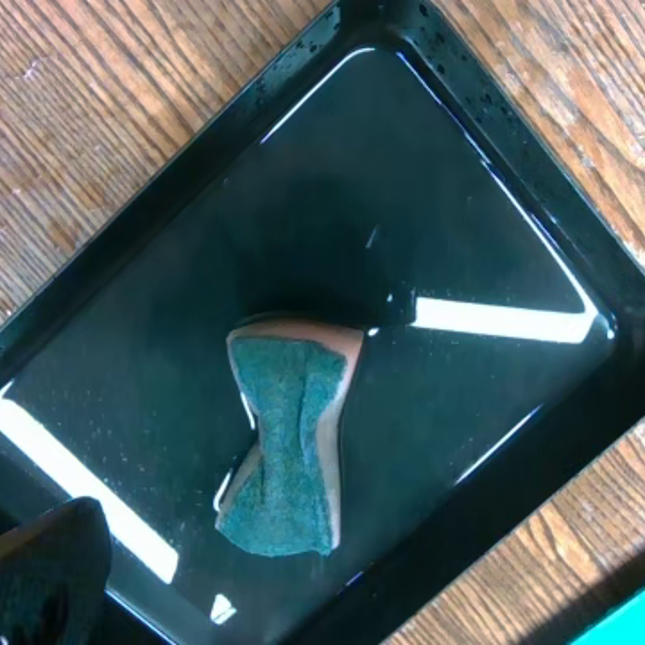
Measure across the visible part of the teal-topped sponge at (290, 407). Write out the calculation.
Physical size ≈ 9.5 cm
Opposite edges: (280, 555), (296, 319)
Size in pixels = √((296 − 280)² + (555 − 319)²) = 237 px
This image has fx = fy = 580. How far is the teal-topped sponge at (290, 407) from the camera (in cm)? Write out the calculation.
Distance from the camera = focal length × physical size ÷ size in pixels = 580 × 9.5 ÷ 237 = 23.2 cm
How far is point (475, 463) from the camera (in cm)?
26.5
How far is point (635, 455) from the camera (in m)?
0.28
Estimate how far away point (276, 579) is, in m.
0.27
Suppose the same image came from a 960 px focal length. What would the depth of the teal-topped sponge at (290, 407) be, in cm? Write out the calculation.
Distance from the camera = focal length × physical size ÷ size in pixels = 960 × 9.5 ÷ 237 = 38.5 cm
